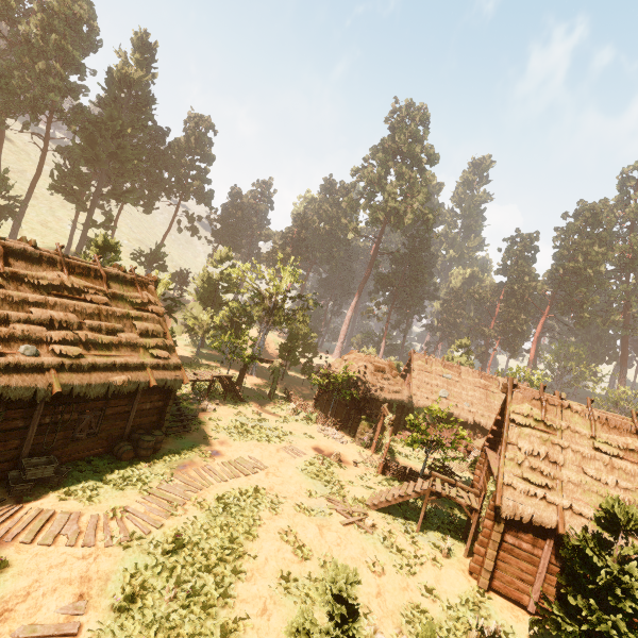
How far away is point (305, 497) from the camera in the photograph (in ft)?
54.1

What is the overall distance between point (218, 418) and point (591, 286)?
6891cm

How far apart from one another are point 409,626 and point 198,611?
6960mm

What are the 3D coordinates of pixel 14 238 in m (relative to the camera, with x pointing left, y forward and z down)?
(37.60, 41.70, -9.94)

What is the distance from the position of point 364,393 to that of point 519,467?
1431 cm

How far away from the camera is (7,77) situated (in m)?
33.3

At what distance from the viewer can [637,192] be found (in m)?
65.0

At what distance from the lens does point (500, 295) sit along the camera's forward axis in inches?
2922

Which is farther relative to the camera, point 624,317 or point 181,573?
point 624,317

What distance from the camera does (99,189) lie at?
45.5 meters

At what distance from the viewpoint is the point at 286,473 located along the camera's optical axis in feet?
59.4

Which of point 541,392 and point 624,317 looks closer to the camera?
point 541,392

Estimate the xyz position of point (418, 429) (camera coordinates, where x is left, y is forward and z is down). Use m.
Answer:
(-6.16, 21.23, 6.80)

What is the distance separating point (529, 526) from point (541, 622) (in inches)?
126

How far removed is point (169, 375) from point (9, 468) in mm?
6451

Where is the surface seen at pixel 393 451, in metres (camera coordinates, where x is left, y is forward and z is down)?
(-5.72, 26.19, 10.08)

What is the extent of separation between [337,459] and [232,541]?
33.6 feet

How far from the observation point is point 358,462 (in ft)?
71.9

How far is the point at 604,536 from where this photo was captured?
12.3 meters

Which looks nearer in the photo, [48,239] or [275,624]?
[275,624]

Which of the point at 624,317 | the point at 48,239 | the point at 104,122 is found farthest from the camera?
the point at 624,317

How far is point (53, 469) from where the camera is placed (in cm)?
1196

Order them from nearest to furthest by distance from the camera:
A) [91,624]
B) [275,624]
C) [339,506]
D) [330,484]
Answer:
1. [91,624]
2. [275,624]
3. [339,506]
4. [330,484]
